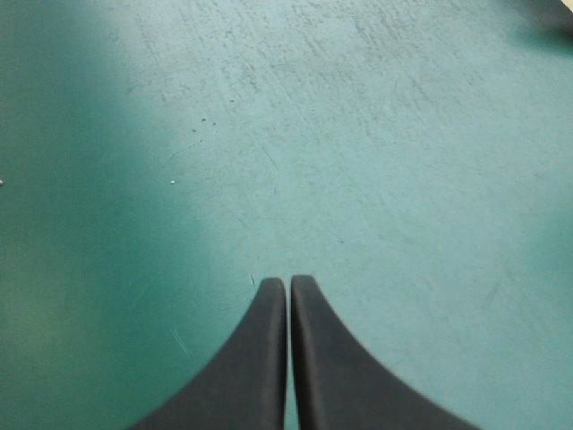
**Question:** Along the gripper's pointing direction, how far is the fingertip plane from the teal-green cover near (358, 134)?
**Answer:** 9.4 in

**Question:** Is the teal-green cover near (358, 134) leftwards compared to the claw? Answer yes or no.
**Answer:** No

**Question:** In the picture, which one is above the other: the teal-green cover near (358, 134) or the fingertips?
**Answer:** The teal-green cover near (358, 134)

